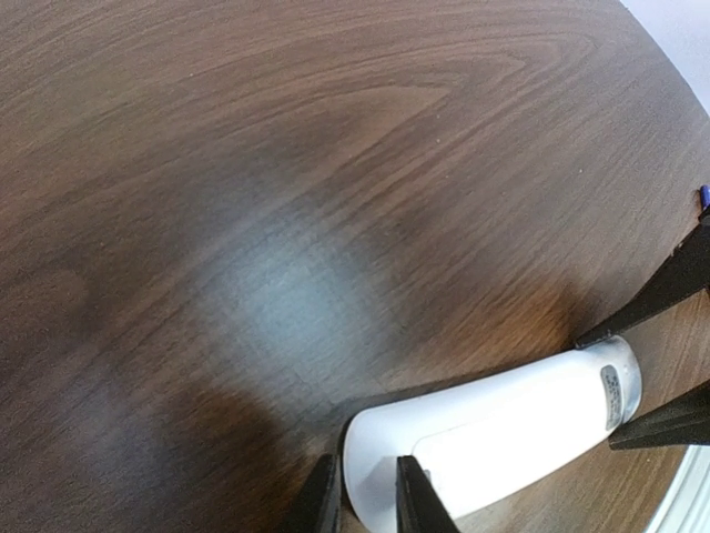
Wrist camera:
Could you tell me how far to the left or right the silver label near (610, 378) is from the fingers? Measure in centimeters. right by 10.0
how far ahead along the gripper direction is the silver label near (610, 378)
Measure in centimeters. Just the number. 3.7
